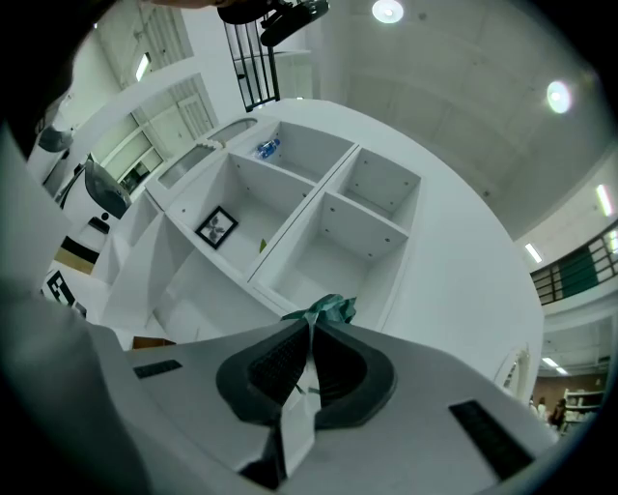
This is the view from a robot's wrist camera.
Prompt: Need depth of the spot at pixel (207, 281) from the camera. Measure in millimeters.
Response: 543 mm.

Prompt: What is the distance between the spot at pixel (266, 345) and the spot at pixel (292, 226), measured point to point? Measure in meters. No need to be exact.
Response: 0.30 m.

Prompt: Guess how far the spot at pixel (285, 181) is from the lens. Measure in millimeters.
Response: 444 mm.

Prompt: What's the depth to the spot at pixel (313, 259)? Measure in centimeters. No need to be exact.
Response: 56 cm.

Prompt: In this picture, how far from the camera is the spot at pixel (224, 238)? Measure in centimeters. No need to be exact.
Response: 57 cm.

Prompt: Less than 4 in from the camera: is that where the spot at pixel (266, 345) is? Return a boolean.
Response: True

